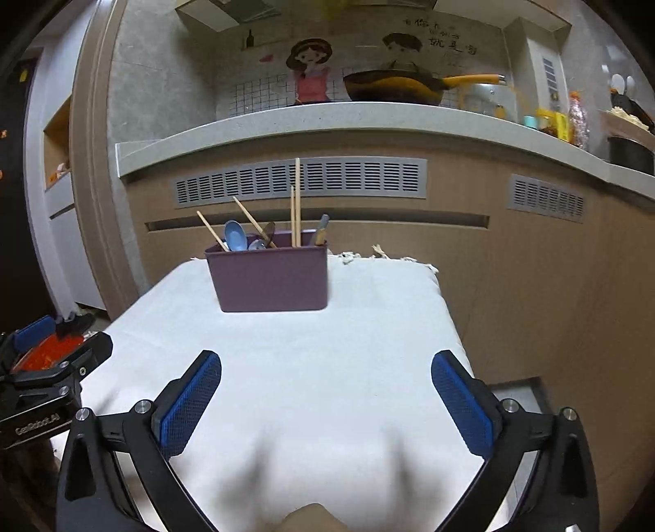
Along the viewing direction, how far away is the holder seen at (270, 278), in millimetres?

about 362 mm

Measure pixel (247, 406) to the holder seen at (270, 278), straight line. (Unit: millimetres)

about 187 mm

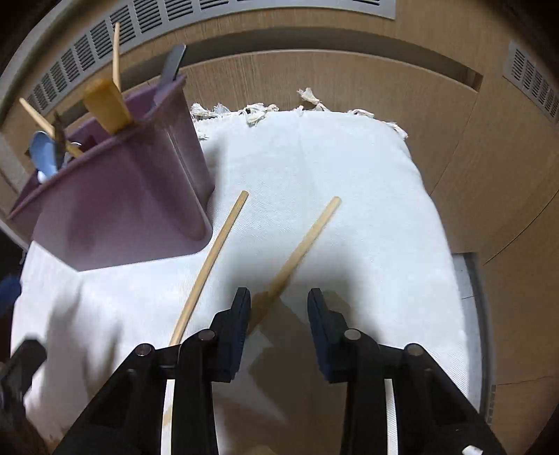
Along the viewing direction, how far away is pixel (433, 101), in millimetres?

about 183 mm

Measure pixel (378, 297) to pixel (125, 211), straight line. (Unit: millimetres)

about 163 mm

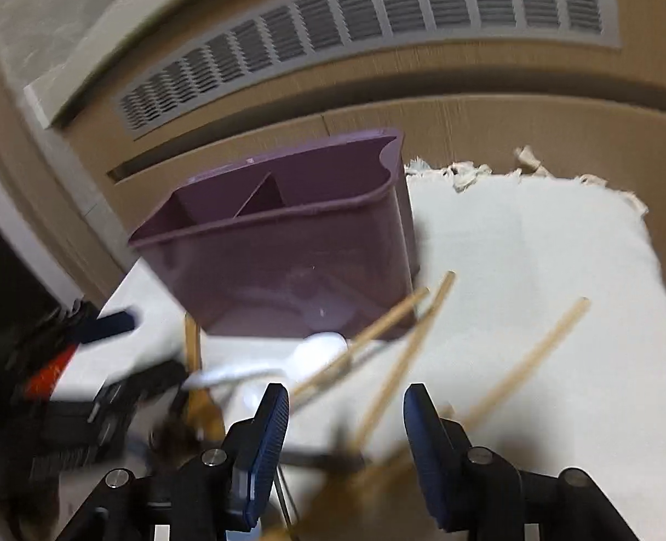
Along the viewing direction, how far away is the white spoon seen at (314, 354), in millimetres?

about 219 mm

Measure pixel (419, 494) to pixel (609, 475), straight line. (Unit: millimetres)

about 104 mm

